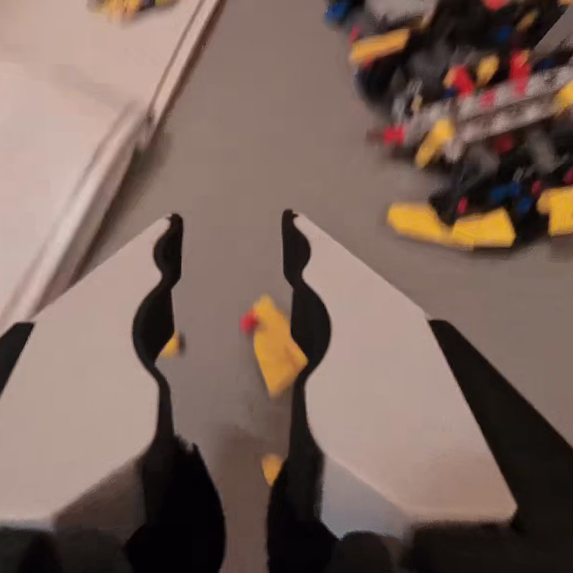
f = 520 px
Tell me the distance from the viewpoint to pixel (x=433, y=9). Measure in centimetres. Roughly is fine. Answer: 23 centimetres or so.
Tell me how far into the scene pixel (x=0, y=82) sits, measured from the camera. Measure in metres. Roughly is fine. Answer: About 0.21 metres.
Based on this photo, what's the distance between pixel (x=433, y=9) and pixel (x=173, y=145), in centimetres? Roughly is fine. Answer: My estimate is 13 centimetres.
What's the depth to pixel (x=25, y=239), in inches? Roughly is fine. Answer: It's about 8 inches away.
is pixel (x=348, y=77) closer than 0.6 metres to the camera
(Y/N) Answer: Y
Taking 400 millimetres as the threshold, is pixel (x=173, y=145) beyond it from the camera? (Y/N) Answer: N
